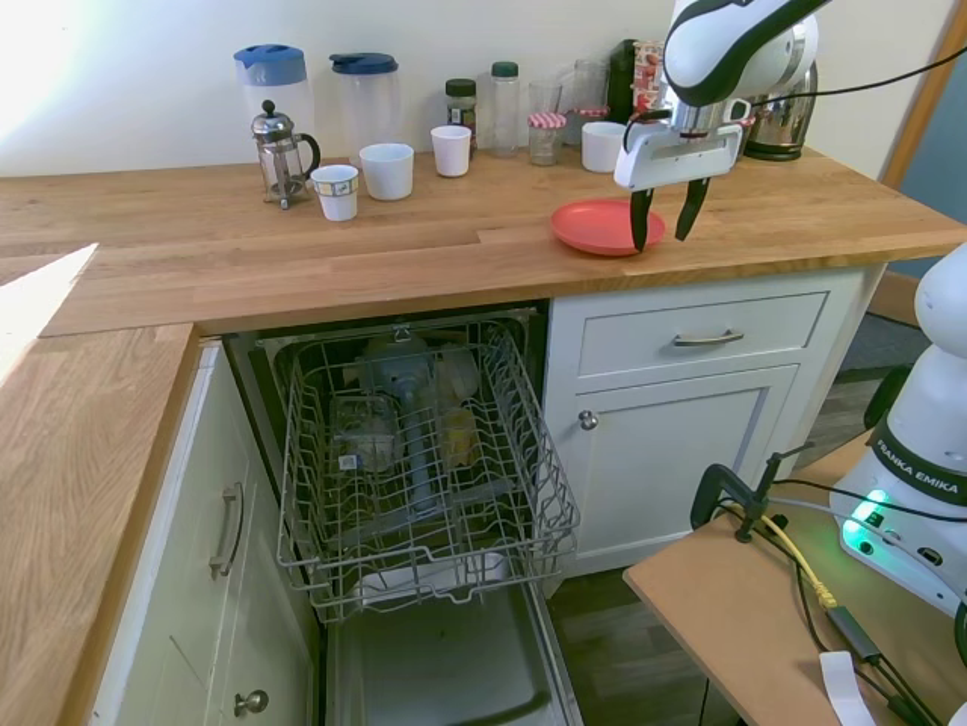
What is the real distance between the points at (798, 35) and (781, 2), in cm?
10.9
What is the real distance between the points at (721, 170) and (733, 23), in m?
0.295
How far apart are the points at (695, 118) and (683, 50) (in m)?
0.148
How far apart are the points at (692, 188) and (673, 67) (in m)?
0.261
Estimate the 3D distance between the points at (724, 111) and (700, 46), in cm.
18.4
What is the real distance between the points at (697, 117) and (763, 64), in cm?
13.0
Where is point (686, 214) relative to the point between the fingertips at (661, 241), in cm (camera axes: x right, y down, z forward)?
3.6, -3.9, -0.8
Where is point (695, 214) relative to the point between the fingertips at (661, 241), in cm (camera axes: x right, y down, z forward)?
4.8, -3.8, -1.2
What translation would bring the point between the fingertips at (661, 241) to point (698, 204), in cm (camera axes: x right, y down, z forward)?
5.0, -4.9, -2.0
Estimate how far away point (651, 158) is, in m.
0.759
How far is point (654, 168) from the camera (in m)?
0.768
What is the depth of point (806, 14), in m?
0.524
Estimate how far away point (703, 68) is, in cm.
58.9
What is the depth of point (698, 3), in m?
0.585
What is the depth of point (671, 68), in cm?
61.5
